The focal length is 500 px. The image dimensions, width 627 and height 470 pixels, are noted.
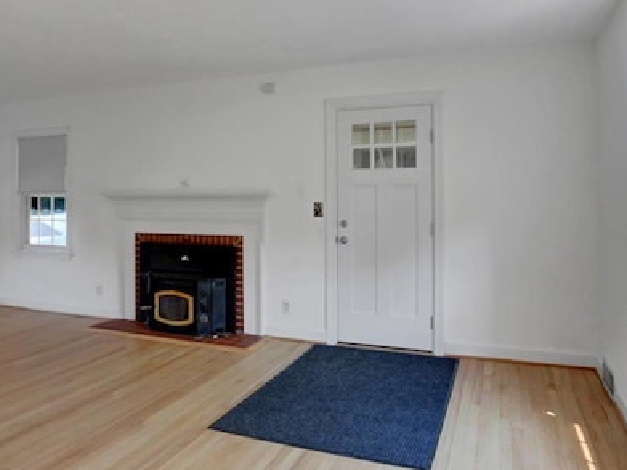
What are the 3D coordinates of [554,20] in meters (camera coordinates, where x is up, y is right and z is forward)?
(1.45, 1.61, 3.35)

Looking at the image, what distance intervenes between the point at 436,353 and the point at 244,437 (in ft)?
6.54

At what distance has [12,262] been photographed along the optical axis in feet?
19.8

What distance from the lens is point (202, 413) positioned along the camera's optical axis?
10.1ft

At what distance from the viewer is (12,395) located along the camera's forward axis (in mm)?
3306

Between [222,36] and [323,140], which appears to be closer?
[222,36]

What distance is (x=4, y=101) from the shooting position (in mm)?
5749

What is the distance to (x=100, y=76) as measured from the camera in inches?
184

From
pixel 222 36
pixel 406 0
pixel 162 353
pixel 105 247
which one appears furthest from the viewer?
pixel 105 247

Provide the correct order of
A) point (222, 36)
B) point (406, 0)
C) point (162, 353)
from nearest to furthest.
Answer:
point (406, 0) → point (222, 36) → point (162, 353)

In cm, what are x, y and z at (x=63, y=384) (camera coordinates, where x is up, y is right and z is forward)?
(-105, -178, 352)

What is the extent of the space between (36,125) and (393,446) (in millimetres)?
5374

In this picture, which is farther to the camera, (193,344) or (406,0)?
(193,344)

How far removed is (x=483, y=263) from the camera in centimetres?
408

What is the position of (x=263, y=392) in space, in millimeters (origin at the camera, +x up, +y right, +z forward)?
(-1053, -340, 3402)

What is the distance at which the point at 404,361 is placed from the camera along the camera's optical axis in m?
4.03

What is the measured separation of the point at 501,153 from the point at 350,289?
1.69 m

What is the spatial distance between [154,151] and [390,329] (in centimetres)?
298

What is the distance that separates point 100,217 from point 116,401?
9.15ft

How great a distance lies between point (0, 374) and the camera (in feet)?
12.1

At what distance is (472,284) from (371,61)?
206 cm

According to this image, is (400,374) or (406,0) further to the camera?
(400,374)

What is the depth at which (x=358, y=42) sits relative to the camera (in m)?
3.74
